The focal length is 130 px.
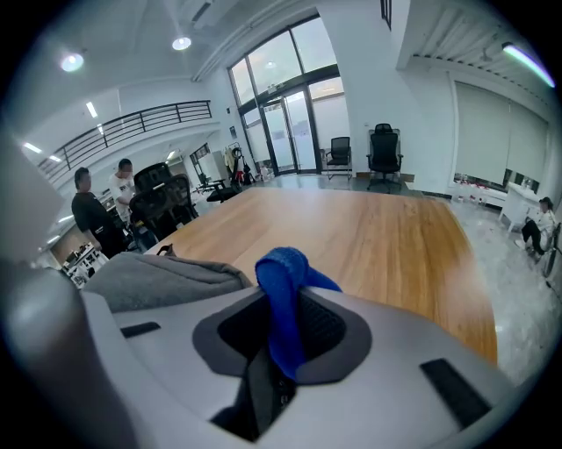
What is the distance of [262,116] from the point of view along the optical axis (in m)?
3.562

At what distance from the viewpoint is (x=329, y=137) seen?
2982 mm

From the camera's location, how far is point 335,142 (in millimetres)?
2813

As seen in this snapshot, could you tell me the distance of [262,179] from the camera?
427.9 cm

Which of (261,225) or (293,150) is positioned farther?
(293,150)

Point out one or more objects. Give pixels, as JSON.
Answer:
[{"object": "blue cloth", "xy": [281, 263]}]

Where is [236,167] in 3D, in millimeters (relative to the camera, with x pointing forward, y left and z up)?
(2009, 736, 854)

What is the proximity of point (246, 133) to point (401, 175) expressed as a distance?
4964mm

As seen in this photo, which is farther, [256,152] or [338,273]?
[256,152]

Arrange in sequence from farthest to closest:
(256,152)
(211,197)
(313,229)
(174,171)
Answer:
(174,171)
(256,152)
(211,197)
(313,229)

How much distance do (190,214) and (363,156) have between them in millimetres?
3352

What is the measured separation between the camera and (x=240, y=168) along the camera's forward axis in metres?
4.864

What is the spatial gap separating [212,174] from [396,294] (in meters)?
6.579

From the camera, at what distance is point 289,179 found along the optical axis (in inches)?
152.26

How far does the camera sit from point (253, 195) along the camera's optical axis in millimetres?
691

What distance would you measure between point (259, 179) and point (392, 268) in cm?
484.7

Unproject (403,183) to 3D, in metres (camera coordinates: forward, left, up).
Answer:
(2.061, -2.438, 0.739)

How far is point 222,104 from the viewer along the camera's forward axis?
3712 millimetres
